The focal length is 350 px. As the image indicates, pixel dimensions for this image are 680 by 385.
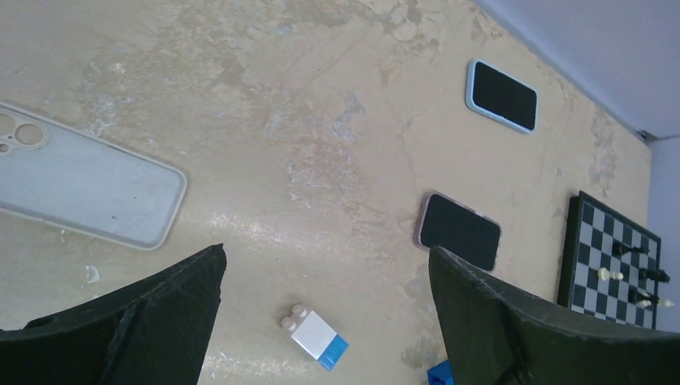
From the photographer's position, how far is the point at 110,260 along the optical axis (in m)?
0.28

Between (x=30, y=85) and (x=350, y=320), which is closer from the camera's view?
(x=30, y=85)

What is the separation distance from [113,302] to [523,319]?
95mm

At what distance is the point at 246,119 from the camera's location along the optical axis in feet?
1.13

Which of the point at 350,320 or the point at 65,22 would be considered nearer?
the point at 65,22

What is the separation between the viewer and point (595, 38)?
56.9 centimetres

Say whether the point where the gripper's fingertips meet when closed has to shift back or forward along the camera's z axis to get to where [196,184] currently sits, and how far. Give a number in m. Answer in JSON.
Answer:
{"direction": "forward", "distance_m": 0.171}

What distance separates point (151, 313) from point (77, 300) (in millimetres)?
251

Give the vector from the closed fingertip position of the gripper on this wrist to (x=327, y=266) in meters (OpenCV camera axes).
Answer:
(-0.011, 0.054, 0.229)

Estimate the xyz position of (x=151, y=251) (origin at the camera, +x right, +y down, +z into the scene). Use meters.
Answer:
(-0.169, 0.049, 0.299)

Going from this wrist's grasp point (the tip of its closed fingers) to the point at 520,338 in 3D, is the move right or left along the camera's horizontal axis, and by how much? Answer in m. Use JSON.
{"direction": "right", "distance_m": 0.045}

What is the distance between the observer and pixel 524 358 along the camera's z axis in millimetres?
70

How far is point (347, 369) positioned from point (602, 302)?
0.50 meters

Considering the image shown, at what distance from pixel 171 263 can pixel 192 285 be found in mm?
221

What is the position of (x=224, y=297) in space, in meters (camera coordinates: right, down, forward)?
(-0.115, 0.097, 0.325)

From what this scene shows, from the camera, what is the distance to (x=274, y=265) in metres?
0.35

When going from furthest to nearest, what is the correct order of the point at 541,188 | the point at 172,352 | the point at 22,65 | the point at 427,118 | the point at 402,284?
1. the point at 541,188
2. the point at 427,118
3. the point at 402,284
4. the point at 22,65
5. the point at 172,352

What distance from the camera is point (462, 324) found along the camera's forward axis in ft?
0.35

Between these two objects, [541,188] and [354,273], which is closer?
[354,273]

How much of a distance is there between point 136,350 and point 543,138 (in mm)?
648

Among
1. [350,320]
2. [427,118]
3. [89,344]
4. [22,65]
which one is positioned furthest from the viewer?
[427,118]

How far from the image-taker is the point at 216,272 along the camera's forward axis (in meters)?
0.14

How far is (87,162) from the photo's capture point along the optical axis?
281 mm

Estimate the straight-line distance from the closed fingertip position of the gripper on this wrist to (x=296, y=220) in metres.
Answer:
0.22

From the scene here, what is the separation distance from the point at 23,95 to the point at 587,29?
2.410ft

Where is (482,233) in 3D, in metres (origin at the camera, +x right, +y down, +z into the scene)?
(0.193, 0.053, 0.484)

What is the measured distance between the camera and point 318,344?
0.33 m
